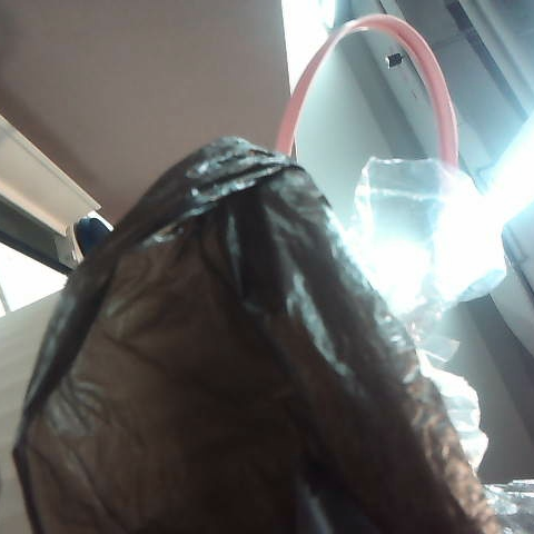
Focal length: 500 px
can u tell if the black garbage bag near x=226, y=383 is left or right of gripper right
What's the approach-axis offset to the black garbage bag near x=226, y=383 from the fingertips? approx. 1.4 cm
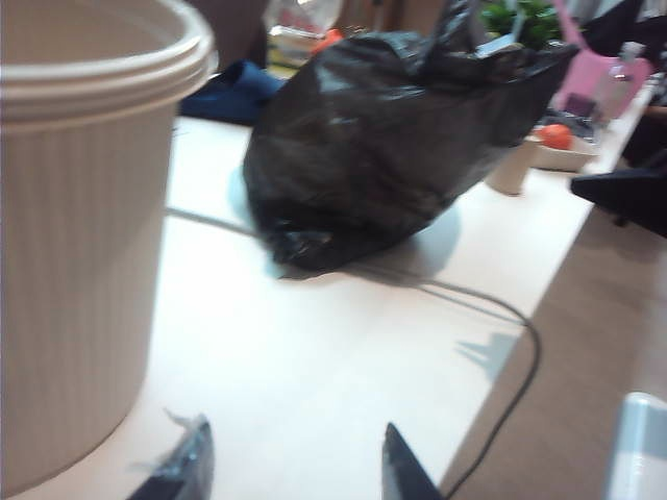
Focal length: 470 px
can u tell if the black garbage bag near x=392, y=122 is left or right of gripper right
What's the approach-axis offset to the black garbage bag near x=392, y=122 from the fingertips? approx. 39.3 cm
